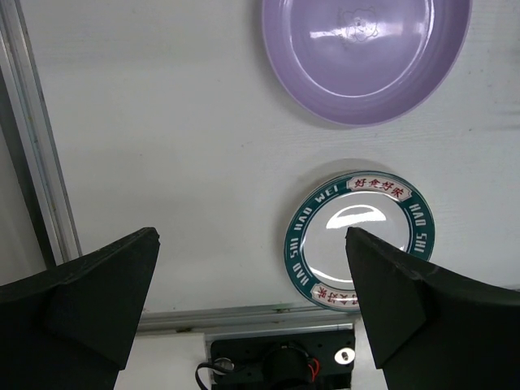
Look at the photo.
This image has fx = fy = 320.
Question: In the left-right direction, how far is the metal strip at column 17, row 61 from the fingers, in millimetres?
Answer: 236 mm to the left

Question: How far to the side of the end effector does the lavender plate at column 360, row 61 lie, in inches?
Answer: 4.2 in to the right

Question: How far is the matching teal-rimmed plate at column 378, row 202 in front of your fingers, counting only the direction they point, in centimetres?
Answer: approx. 14.8 cm

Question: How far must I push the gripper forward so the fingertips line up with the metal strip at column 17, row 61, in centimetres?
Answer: approx. 22.3 cm

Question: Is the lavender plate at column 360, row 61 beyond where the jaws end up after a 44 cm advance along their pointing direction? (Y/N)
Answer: N

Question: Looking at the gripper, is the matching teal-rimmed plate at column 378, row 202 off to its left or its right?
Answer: right

